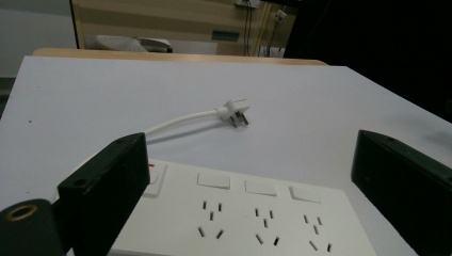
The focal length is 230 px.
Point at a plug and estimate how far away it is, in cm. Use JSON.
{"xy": [231, 111], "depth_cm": 31.5}
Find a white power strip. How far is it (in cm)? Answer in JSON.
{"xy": [209, 211], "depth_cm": 18.2}
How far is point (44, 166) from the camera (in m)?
0.214
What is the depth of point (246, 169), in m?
0.270
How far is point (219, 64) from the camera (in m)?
0.518
